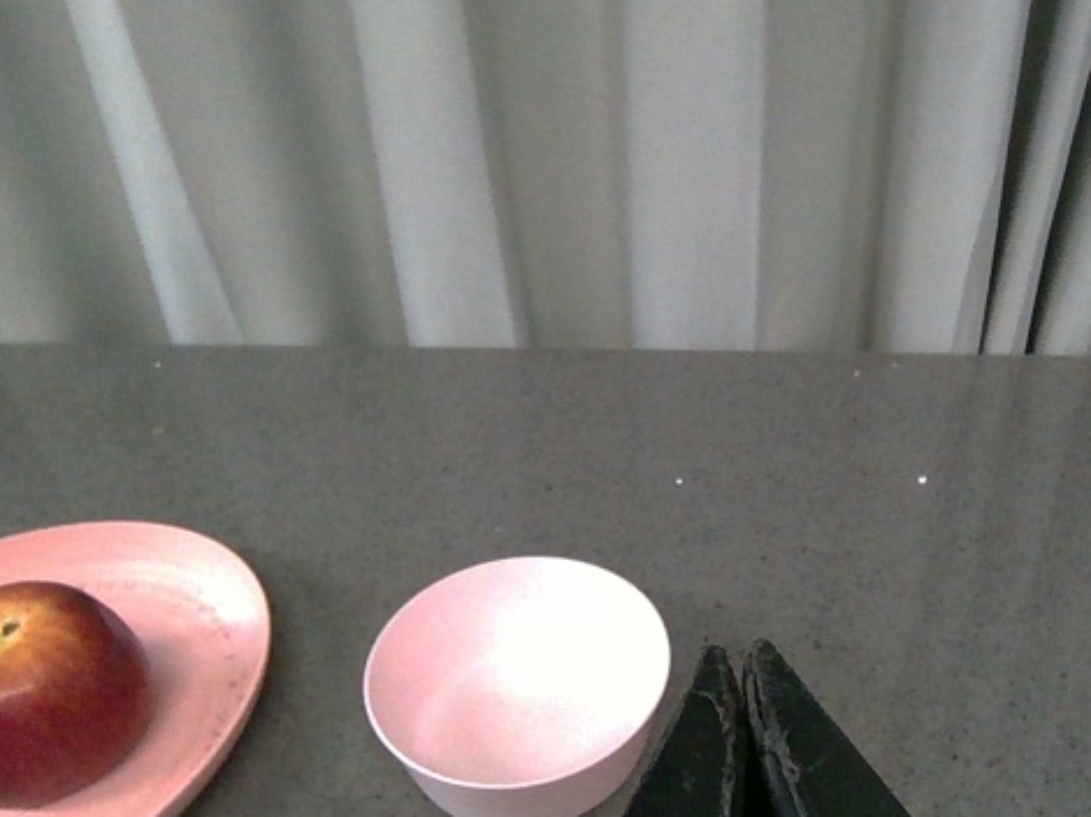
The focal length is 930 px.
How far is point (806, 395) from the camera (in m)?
0.653
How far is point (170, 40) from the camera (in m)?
0.584
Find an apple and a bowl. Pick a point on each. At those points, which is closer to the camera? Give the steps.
Apple: at (29, 692), depth ~ 33.8 cm
Bowl: at (518, 688), depth ~ 41.3 cm
Compare the depths: 33.8 < 41.3
Closer: apple
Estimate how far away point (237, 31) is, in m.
0.599
